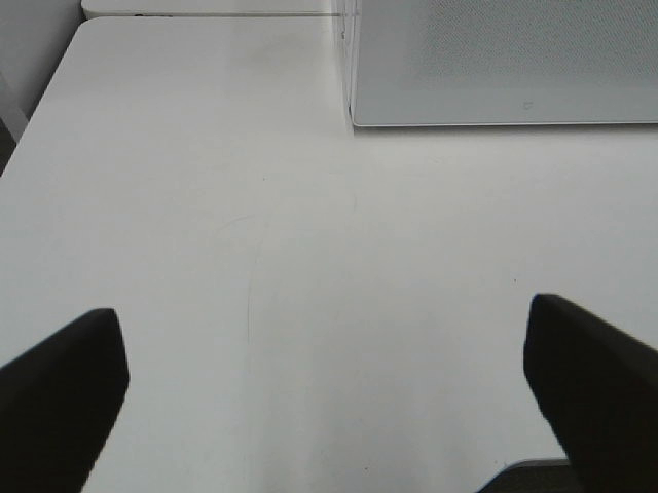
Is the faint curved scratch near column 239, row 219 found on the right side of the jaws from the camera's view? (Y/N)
N
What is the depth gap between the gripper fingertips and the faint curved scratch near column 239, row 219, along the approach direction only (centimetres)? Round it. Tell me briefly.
Approximately 33 centimeters.
